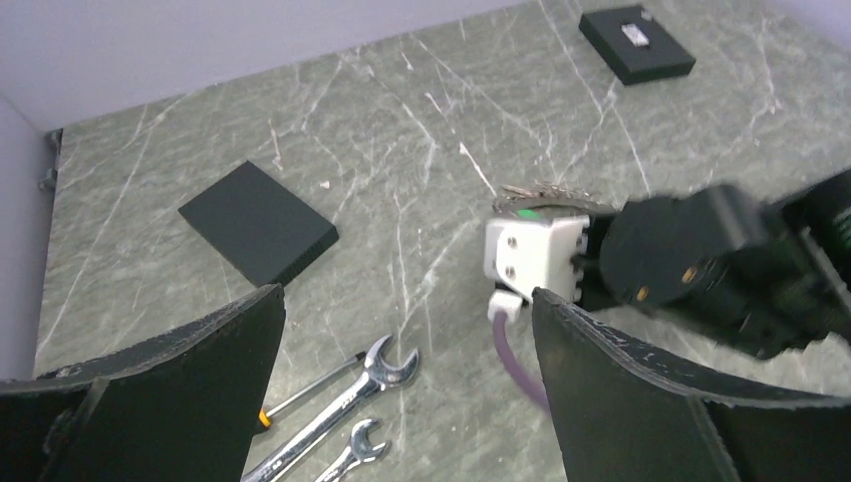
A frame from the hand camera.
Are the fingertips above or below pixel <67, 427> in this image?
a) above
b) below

a) above

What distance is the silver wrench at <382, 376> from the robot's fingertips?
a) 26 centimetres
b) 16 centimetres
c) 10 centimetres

a) 26 centimetres

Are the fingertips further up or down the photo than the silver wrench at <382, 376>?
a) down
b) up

b) up

